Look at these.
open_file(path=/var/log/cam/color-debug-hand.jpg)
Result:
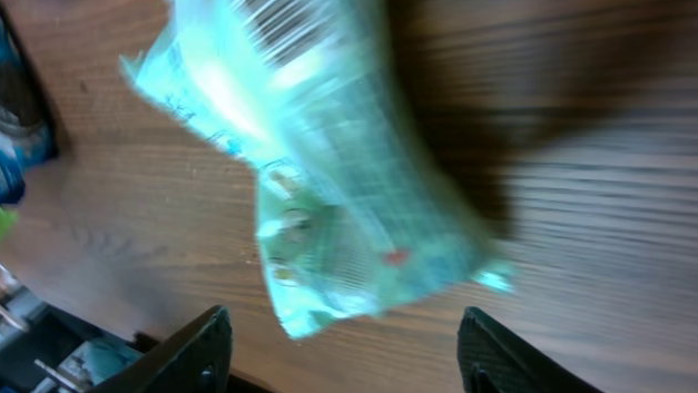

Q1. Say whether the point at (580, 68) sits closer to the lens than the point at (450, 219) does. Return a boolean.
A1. True

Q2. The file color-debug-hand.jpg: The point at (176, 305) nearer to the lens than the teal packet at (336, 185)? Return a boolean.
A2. False

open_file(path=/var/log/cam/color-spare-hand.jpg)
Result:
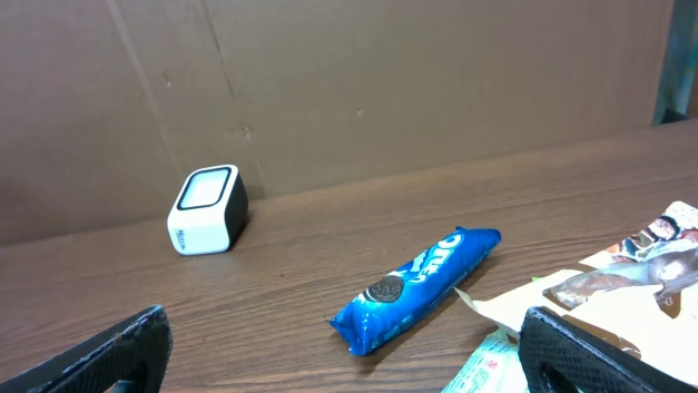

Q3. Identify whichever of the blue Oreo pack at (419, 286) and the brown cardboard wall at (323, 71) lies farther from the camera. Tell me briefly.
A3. The brown cardboard wall, I'd say.

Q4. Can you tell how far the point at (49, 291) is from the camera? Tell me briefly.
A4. About 51 centimeters from the camera.

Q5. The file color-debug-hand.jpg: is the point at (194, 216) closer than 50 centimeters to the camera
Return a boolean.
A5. True

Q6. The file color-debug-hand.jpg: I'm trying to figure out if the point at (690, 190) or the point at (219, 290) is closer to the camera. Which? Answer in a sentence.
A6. The point at (690, 190) is in front.

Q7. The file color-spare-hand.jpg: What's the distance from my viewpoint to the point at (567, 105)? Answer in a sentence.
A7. The depth is 59 centimeters.

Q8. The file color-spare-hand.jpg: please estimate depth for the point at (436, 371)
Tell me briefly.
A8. Approximately 28 centimeters.

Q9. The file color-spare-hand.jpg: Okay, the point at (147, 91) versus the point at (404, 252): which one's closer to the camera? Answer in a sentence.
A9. The point at (404, 252) is closest.

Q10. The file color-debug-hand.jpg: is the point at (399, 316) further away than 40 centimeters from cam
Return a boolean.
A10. False

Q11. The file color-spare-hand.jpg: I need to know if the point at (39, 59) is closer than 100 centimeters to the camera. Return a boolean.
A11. True

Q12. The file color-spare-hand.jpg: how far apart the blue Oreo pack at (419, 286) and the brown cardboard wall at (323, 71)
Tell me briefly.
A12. Around 38 centimeters.

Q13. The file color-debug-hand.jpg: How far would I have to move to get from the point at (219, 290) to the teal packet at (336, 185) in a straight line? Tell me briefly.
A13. Roughly 20 centimeters in a straight line.

